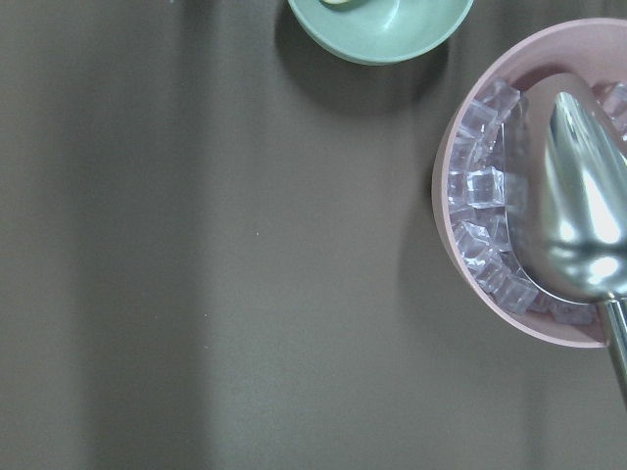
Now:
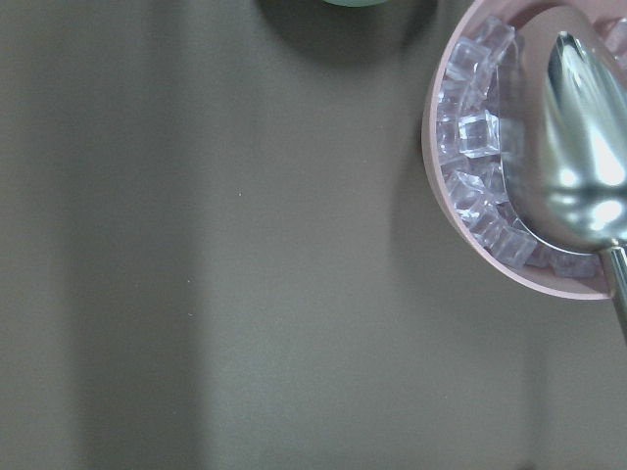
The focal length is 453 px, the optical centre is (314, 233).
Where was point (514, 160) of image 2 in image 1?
[518, 213]
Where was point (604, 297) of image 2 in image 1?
[601, 345]
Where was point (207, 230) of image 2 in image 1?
[224, 266]
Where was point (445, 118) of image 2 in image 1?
[453, 172]
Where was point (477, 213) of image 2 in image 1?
[483, 262]
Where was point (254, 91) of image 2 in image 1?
[273, 136]
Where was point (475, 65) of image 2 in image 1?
[482, 125]
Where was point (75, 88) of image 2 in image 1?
[105, 129]
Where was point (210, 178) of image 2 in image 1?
[229, 217]
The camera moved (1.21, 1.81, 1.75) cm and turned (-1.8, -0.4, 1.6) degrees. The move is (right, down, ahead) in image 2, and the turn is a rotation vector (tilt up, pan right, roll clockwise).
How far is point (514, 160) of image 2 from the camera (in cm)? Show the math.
Match in image 1: (518, 213)
Lens distortion: small
Without the rotation = (518, 213) rotated by (1.8, 0.4, -1.6) degrees = (521, 193)
Shift in y = 193 - 160 = 33 px
Pixels from centre = 193 - 233 = -40 px
Depth = (focal length × move down - pixels from centre × move ahead) / shift = (453 × 1.81 - (-40) × 1.75) / 33 = (819.93 - (-70)) / 33 = 889.93 / 33 = 27.0 cm
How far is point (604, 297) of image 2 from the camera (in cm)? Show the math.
Match in image 1: (601, 345)
Lens distortion: small
Without the rotation = (601, 345) rotated by (1.8, 0.4, -1.6) degrees = (606, 322)
Shift in y = 322 - 297 = 25 px
Pixels from centre = 322 - 233 = 89 px
Depth = (focal length × move down - pixels from centre × move ahead) / shift = (453 × 1.81 - 89 × 1.75) / 25 = (819.93 - 155.75) / 25 = 664.18 / 25 = 26.6 cm
